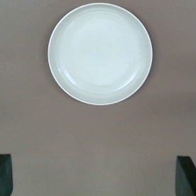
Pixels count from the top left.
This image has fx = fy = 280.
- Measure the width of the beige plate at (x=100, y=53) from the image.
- 7.9 in
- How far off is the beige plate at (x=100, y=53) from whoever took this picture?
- The depth is 21.6 in.
